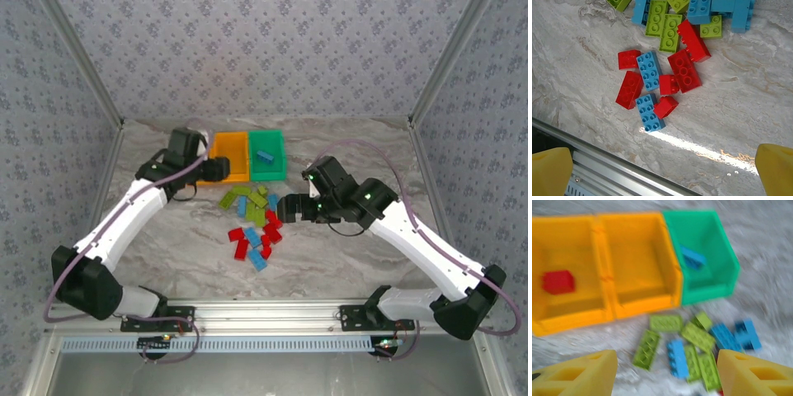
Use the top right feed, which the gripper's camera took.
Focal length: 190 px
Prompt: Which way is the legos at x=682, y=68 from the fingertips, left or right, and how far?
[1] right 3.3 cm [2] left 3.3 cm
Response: 1

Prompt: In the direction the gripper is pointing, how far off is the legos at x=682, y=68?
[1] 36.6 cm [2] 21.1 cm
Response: 2

